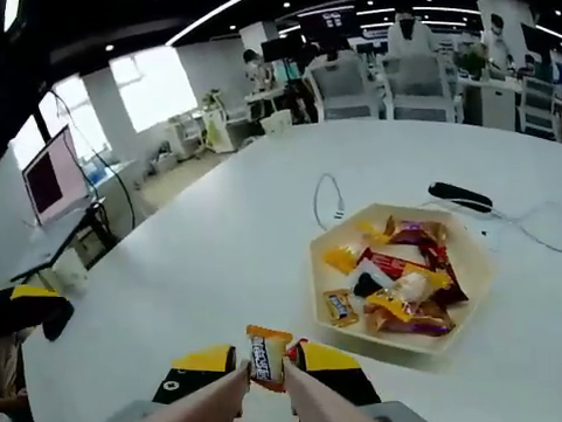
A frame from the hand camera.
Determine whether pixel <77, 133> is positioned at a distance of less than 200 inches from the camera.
Yes
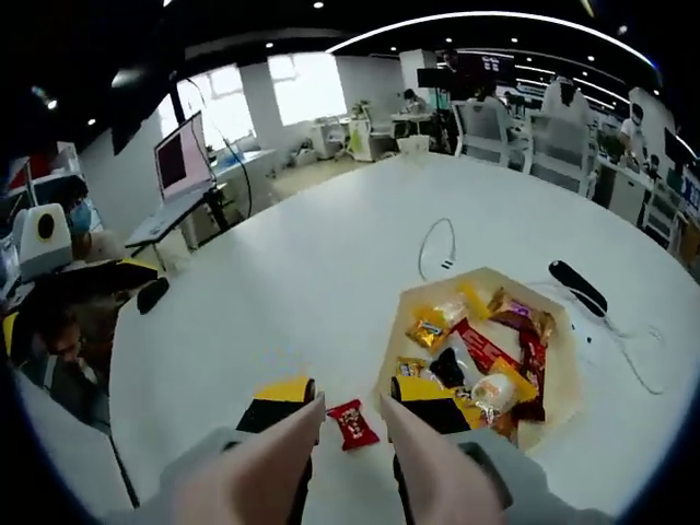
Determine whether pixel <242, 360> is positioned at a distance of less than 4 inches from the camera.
No
